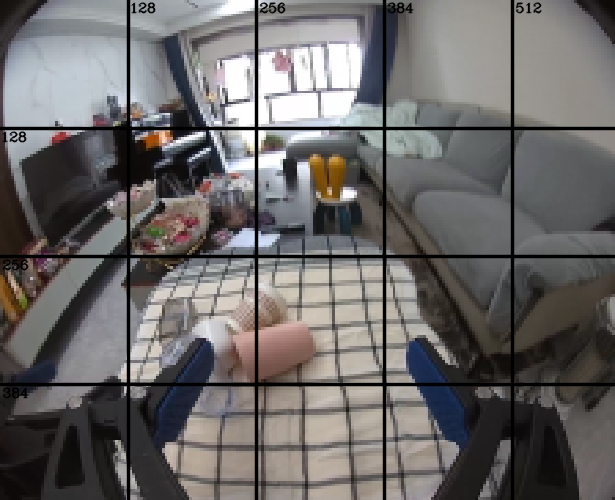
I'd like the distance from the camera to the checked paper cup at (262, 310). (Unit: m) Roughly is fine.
Approximately 0.4 meters
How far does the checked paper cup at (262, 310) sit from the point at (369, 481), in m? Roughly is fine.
Approximately 0.3 meters
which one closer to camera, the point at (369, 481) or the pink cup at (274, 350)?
The point at (369, 481)
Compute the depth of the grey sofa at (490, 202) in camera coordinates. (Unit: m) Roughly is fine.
Approximately 1.0 meters
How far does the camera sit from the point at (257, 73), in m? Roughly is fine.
Approximately 3.6 meters
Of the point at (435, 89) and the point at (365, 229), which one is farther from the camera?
The point at (435, 89)
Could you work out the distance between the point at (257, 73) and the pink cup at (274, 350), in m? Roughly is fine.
Approximately 4.7 meters
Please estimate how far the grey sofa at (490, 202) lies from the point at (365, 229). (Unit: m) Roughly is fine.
Approximately 0.8 meters
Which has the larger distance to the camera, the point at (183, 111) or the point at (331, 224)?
The point at (183, 111)
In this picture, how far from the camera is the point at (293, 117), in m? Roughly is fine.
Approximately 4.3 meters
